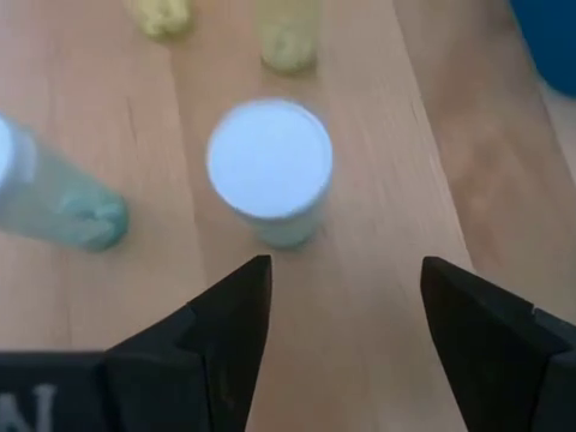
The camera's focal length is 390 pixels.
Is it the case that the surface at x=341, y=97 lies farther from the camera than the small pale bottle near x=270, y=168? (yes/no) yes
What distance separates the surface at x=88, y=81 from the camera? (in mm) Looks like 156 mm.
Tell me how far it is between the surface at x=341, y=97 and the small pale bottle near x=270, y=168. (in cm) roughly 8.3 cm
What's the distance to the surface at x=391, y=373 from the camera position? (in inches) Maybe 5.0 in.
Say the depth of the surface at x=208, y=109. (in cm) 15.2 cm.
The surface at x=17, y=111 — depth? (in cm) The camera is 15.4 cm from the surface at x=17, y=111.
